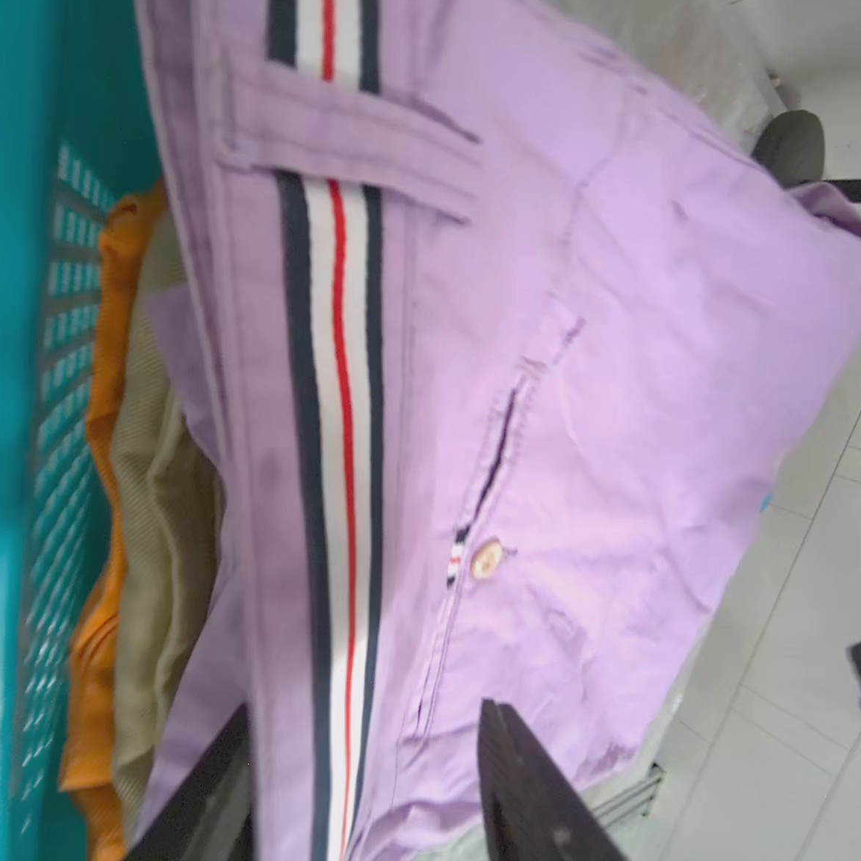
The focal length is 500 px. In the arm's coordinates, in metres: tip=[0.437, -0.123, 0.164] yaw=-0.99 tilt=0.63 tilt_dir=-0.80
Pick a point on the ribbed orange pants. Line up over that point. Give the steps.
Ribbed orange pants: at (105, 359)
Going straight down, the gripper lands at: (322, 617)
Error right in the image ~ -0.027 m
Error up in the image ~ 0.049 m
Image right, in the arm's axes = (cos(yaw), sin(yaw)) = (cos(-0.99), sin(-0.99)) = (0.549, -0.836)
Image up, in the arm's axes = (-sin(yaw), cos(yaw)) = (0.836, 0.549)
Move = error right * image right + error up * image up = -0.027 * (0.549, -0.836) + 0.049 * (0.836, 0.549) = (0.026, 0.049) m
Target = tip + move = (0.437, -0.123) + (0.026, 0.049) = (0.463, -0.074) m
Length of the move = sqrt(0.026**2 + 0.049**2) = 0.055 m
Lined up before moving (within 0.02 m)? 0.055 >= 0.02, so no
